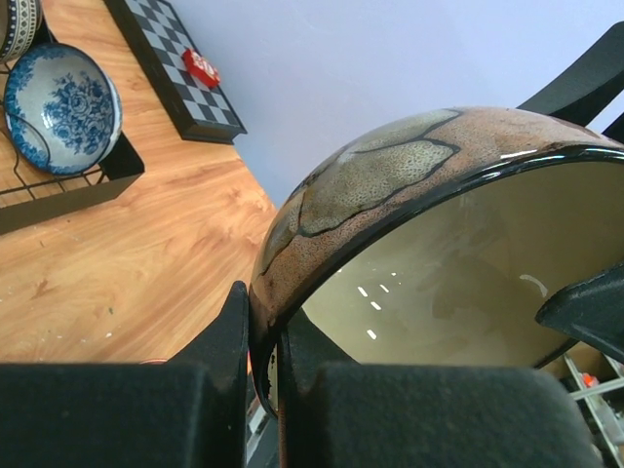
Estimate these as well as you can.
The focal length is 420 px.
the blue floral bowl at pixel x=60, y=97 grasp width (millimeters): 101
